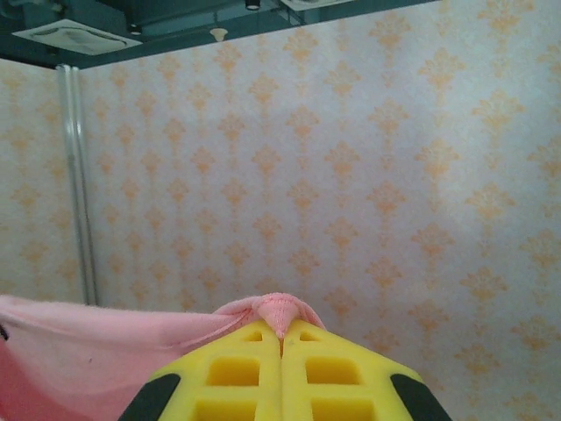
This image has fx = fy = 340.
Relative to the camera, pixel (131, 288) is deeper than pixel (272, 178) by 20.9 cm.
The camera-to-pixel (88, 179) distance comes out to 83.9 cm.
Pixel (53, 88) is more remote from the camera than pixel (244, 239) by 10.6 cm.
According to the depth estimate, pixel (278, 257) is 64.4 cm from the camera.
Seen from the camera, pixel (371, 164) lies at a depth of 54.5 cm.
